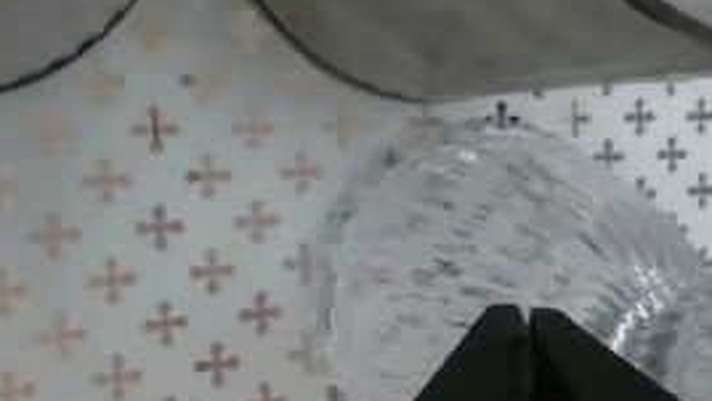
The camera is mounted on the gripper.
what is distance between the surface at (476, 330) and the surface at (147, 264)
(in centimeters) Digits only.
7.0
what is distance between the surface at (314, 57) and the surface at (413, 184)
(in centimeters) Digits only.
2.9
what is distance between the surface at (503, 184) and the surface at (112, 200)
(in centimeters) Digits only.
6.9
